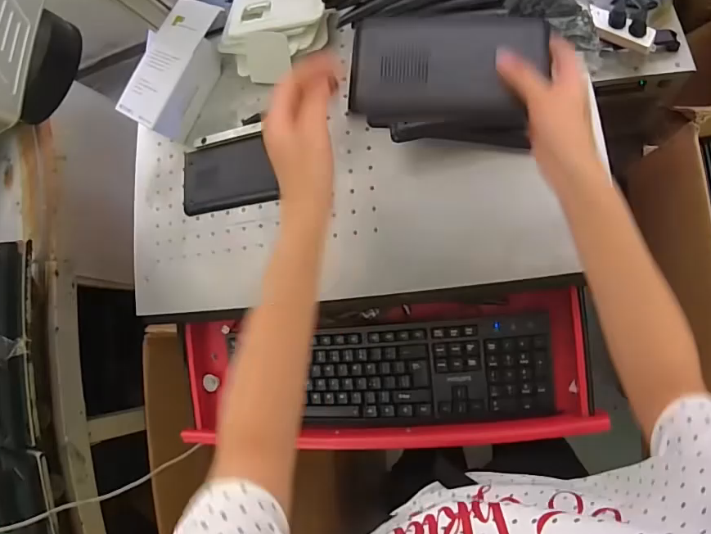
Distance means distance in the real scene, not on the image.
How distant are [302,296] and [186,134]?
42.7cm

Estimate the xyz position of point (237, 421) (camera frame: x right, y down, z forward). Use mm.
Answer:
(-91, 116, 361)

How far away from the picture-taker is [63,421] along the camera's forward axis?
882 millimetres

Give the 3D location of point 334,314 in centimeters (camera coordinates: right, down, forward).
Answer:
(-2.7, 6.2, 65.6)

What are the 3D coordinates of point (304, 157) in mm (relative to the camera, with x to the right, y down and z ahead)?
(-37, -78, 354)

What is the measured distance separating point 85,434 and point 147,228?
545mm

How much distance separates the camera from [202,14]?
1.983 ft

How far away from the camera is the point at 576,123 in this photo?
0.324 m

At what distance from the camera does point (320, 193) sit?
359 mm

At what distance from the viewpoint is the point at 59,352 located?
903mm

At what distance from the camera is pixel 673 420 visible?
0.285 m

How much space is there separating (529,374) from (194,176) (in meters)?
0.505

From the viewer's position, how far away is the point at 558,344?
0.586 m

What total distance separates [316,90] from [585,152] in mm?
203

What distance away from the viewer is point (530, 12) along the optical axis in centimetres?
49.5

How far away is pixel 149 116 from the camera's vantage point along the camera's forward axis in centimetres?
61.1

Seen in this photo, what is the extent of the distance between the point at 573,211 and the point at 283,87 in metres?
0.238
